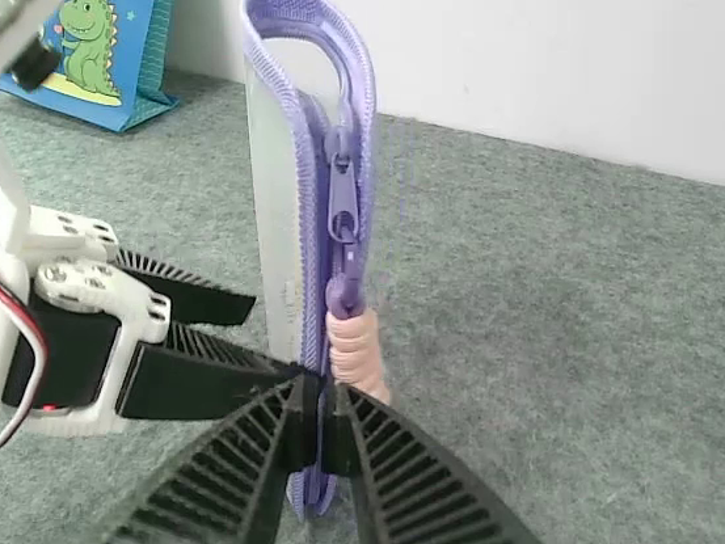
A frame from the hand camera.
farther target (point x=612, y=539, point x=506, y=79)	Point x=506, y=79.
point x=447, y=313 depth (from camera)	39 centimeters.
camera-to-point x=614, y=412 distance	33 centimeters.
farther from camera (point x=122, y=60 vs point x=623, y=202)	Point x=122, y=60.
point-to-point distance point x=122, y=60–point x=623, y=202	47 centimeters.
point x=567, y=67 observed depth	50 centimeters.
